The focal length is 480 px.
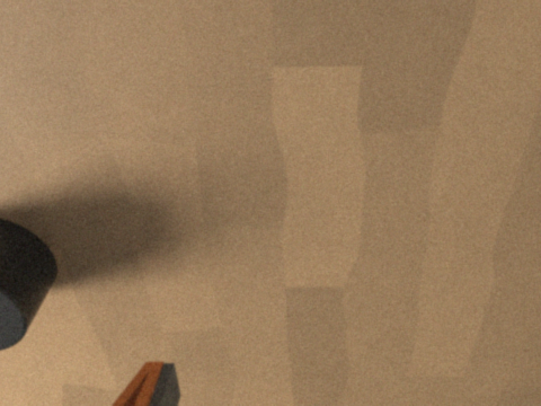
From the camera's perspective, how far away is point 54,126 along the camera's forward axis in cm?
19.6

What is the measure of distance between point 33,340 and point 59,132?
0.444 ft

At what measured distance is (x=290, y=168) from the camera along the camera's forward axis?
0.204 meters

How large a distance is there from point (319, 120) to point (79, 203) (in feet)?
0.366

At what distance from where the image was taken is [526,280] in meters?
0.238

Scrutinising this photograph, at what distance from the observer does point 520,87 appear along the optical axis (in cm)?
17.9

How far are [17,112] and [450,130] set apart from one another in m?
0.170

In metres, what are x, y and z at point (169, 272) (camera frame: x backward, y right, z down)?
(-0.241, -0.049, 0.034)

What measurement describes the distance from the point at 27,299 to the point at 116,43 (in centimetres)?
11.5

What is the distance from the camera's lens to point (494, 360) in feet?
0.907

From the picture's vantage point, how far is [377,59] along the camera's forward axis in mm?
175

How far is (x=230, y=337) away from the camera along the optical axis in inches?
10.60

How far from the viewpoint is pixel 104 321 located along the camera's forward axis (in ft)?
0.865

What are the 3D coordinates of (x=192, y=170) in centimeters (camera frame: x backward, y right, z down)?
(-20.6, -3.3, -1.4)

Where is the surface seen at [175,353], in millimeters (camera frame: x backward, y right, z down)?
(-278, -54, 85)

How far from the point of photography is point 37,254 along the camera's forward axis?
8.84 inches

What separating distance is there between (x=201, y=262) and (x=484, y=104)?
0.476ft

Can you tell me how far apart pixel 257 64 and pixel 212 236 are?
0.085 m
